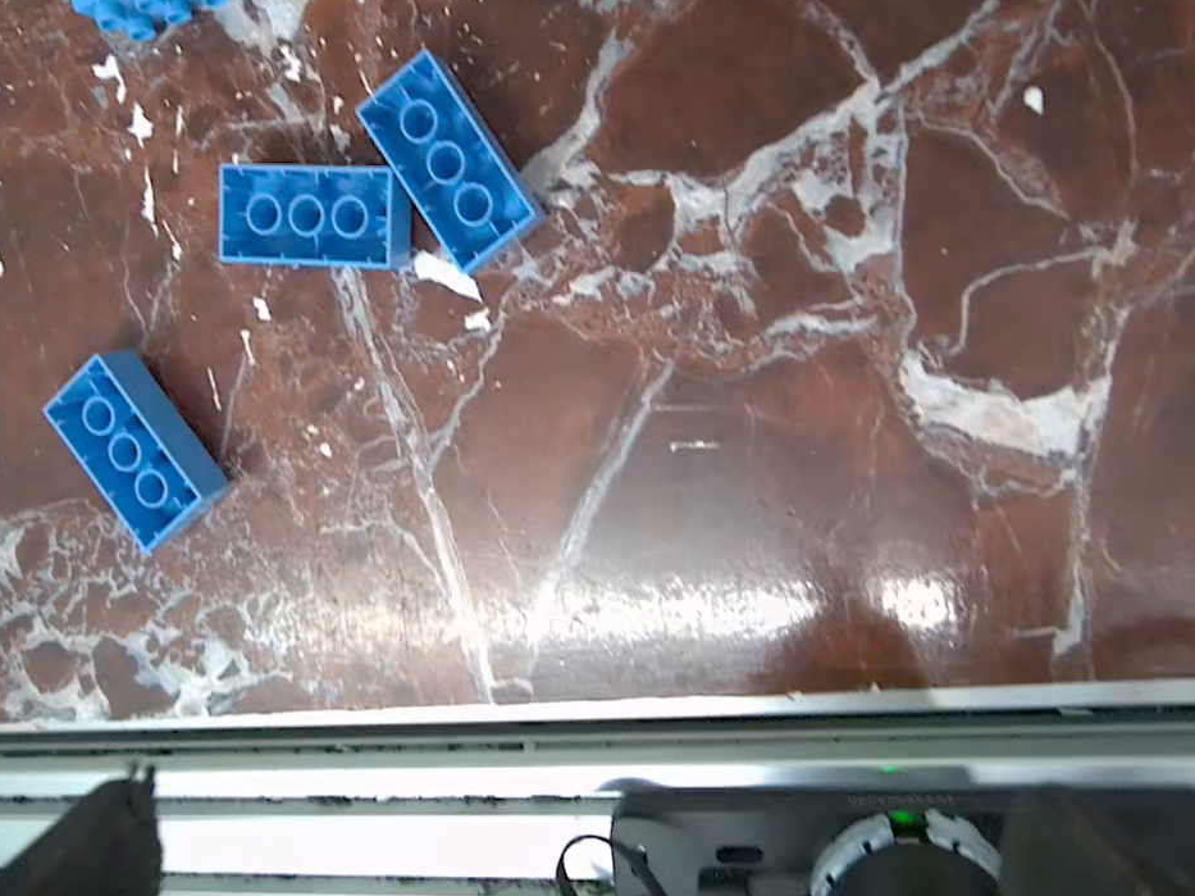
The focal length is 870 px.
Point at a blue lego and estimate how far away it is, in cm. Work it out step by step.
Location: (451, 165)
Edges: (392, 79), (505, 246)
Size in pixels = sqrt((505 - 392)^2 + (246 - 79)^2) = 202 px
True size: about 6.5 cm
Distance = focal length * true size / size in pixels = 870 * 6.5 / 202 = 28.0 cm
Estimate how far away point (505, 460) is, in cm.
31.4
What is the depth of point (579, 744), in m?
0.321
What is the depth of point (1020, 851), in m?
0.091
